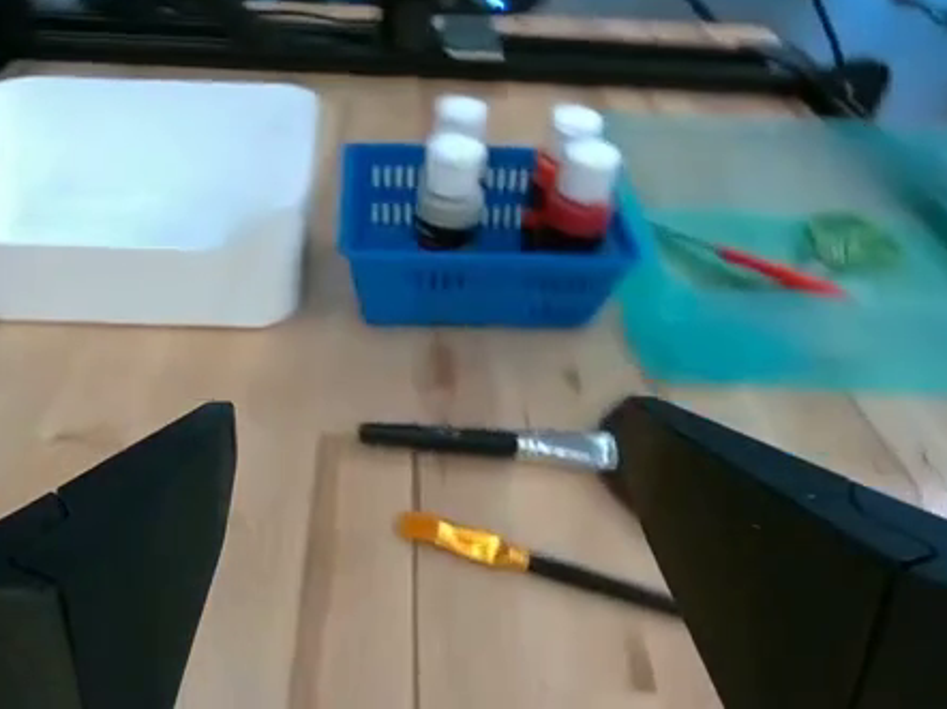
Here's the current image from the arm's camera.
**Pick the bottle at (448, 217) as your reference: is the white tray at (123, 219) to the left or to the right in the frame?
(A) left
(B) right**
(A) left

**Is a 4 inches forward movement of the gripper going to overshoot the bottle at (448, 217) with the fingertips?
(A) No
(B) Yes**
(A) No

